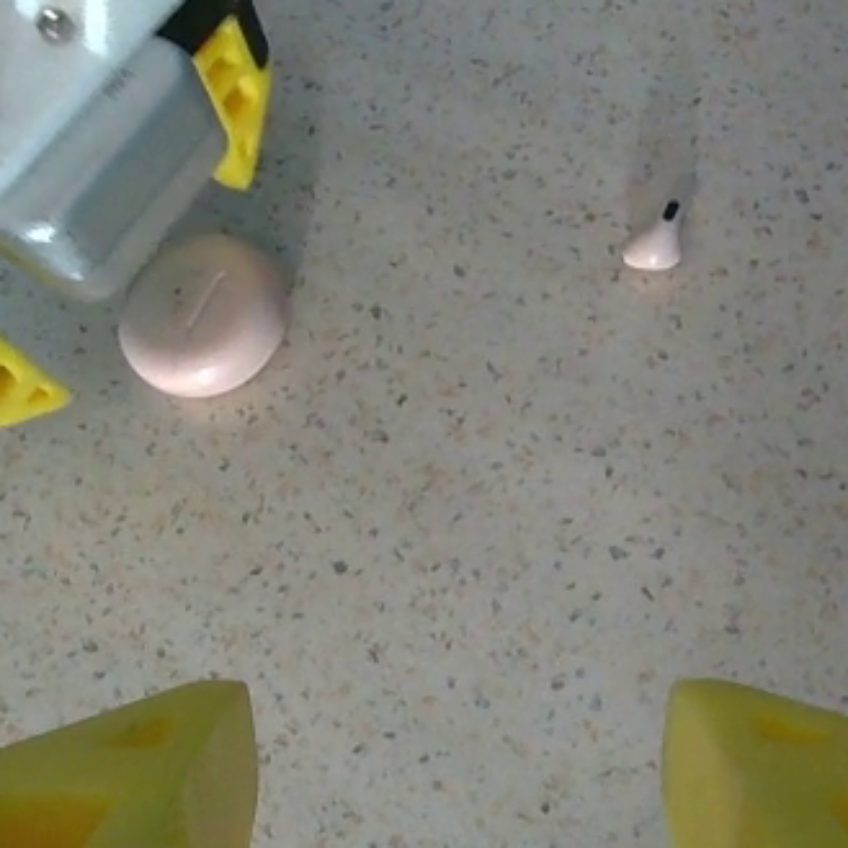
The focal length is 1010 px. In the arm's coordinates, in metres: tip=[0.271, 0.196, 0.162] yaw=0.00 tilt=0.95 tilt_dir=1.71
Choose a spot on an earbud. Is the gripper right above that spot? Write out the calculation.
Earbud: pixel (653, 248)
Spot straight below the gripper: (582, 818)
Gap right in the image ≈ 0.029 m
Gap up in the image ≈ 0.139 m
Image right, in the arm's axes = (cos(yaw), sin(yaw)) = (cos(0.00), sin(0.00)) = (1.000, 0.000)
Image up, in the arm's axes = (-sin(yaw), cos(yaw)) = (0.000, 1.000)
Move = gap right · image right + gap up · image up = 0.029 · (1.000, 0.000) + 0.139 · (0.000, 1.000) = (0.029, 0.139) m
New position = tip + move = (0.271, 0.196) + (0.029, 0.139) = (0.300, 0.335) m
Length of the move = √(0.029² + 0.139²) = 0.142 m
Lined up (within 0.02 m)? 0.142 ≥ 0.02, so no
